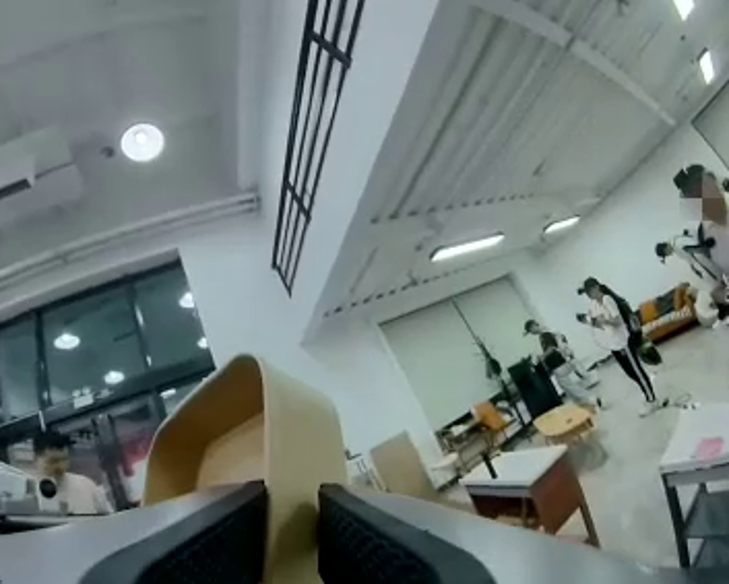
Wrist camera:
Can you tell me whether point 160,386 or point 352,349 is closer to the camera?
Point 160,386
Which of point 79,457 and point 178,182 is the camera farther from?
Point 178,182
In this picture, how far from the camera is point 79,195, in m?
3.14 meters
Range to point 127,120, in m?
3.19 meters
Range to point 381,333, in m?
4.75 meters
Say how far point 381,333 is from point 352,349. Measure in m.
0.56 meters
